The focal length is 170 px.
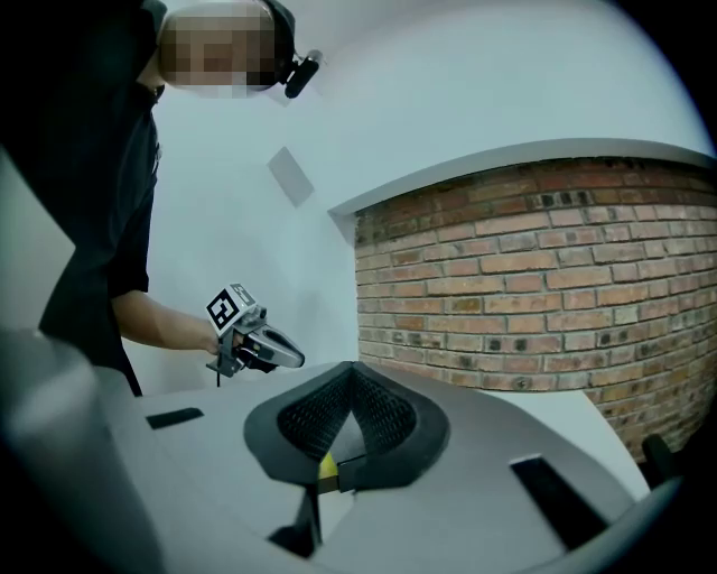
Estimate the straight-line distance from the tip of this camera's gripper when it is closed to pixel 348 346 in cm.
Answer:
61.4

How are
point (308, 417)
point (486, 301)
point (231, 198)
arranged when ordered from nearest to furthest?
point (308, 417) < point (486, 301) < point (231, 198)

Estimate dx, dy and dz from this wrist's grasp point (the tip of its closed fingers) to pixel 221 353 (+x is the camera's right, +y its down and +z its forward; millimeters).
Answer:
(-222, 70, 120)

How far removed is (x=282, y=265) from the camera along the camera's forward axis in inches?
25.55

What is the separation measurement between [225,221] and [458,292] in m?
0.821

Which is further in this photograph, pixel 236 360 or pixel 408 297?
pixel 408 297

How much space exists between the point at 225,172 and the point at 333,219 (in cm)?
47.7

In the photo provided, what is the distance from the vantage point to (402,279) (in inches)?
23.87

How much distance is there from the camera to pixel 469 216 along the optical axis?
468 mm

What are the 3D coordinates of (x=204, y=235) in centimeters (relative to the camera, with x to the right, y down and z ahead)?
(-49.9, -14.6, 43.0)

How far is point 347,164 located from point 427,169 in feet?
1.097

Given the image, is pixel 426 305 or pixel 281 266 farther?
pixel 281 266

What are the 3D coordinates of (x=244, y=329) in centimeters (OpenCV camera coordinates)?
(-18.1, 7.8, 23.7)

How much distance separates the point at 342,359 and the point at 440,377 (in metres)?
0.377

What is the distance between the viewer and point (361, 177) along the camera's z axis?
1.837ft

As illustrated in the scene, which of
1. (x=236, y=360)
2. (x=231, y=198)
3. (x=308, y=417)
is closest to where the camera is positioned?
(x=308, y=417)

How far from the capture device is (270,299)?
59.7cm

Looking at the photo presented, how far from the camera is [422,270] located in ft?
1.844

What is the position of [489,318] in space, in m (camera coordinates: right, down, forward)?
(0.391, 0.113, 0.419)

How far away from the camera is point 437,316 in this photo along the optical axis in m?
0.518

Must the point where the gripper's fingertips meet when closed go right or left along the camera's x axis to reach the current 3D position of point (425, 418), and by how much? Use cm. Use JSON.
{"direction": "right", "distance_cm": 3.3}

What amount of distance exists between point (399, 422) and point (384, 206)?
0.723 meters

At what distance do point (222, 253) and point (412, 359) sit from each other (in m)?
0.758

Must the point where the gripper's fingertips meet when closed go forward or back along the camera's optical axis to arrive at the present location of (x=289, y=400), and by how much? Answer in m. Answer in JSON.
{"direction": "back", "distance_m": 0.045}

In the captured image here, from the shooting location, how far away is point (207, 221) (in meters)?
0.438

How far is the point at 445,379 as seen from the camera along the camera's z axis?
1.566 feet

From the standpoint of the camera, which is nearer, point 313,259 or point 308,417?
point 308,417
